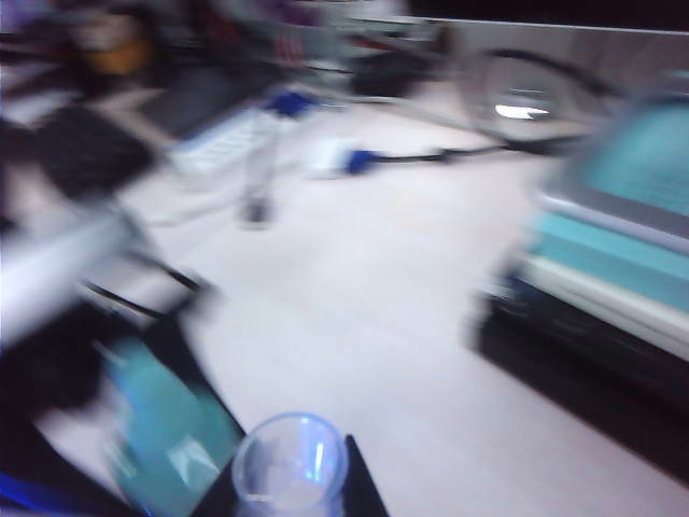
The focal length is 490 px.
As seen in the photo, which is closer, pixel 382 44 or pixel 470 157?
pixel 470 157

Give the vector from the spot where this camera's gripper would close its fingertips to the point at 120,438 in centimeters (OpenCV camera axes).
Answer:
(-7.5, 2.9, 8.2)

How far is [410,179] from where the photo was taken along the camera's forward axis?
50.2 centimetres

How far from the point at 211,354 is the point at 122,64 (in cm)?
66.7

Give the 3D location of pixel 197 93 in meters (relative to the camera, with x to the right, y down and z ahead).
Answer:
(-0.234, -0.250, 0.751)

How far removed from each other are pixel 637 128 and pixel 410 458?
0.810 ft

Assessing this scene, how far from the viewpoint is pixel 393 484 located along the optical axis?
0.290 metres

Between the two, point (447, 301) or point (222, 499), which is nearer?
point (222, 499)

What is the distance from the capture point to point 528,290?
0.304 metres

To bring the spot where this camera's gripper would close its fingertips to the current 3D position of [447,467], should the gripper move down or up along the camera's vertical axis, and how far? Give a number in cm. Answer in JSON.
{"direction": "down", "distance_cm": 8.7}

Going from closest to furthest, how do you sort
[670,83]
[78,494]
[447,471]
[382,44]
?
[78,494] → [447,471] → [670,83] → [382,44]

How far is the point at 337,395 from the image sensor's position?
34.2 centimetres

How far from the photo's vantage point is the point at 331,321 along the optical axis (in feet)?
1.288

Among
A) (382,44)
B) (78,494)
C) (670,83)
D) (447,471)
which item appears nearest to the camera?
(78,494)

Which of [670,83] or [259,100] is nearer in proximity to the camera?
[670,83]

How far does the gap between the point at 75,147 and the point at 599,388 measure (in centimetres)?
68.5

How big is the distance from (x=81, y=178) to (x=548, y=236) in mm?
547

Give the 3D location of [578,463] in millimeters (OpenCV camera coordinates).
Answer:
(126, 114, 272)

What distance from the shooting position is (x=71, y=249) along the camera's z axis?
15.2cm

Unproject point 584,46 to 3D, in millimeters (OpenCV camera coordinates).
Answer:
(186, -167, 392)

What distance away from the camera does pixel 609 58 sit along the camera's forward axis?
15.01 inches

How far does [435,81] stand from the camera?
0.619m

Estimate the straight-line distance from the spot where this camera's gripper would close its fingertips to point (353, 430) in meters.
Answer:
0.238

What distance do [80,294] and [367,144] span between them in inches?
17.69

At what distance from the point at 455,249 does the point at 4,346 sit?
1.102 feet

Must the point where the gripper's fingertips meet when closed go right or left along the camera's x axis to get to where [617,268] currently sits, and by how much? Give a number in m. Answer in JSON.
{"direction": "right", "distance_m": 0.147}

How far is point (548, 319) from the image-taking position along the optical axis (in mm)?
289
